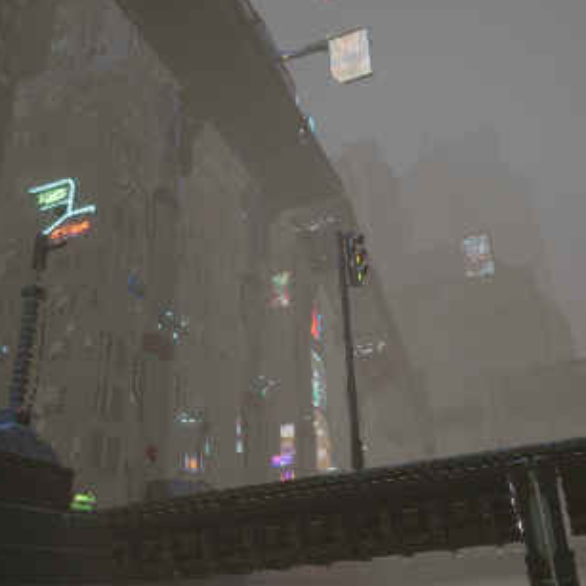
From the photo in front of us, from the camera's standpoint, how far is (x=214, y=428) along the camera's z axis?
47208mm

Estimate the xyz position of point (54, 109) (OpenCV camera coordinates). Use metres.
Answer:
(-16.89, -13.03, 47.31)

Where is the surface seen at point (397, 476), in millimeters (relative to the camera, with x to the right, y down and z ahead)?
(3024, 5214, 16721)

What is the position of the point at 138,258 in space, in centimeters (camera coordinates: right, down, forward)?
(-987, -208, 4171)

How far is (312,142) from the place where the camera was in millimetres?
44100

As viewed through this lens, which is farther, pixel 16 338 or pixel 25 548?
pixel 16 338

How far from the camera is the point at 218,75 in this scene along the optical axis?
3789 centimetres

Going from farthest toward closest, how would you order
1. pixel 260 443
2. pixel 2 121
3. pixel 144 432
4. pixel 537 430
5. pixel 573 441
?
pixel 537 430, pixel 260 443, pixel 2 121, pixel 144 432, pixel 573 441

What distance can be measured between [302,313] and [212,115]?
1945 cm

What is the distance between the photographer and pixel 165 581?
1950 cm

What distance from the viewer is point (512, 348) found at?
250ft

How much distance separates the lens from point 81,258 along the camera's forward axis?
130 feet

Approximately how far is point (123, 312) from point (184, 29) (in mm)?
16586

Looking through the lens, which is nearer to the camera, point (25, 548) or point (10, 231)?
point (25, 548)

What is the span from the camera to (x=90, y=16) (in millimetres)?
49871

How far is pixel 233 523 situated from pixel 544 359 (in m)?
65.5

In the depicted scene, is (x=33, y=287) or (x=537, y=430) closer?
(x=33, y=287)

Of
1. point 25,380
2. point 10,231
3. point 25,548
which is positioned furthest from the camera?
point 10,231

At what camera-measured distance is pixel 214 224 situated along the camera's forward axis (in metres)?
59.2

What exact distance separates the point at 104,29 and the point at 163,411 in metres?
32.4

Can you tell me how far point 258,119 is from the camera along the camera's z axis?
41.0 meters

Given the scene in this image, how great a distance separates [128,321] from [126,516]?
19744mm

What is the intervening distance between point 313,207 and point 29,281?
22109 millimetres
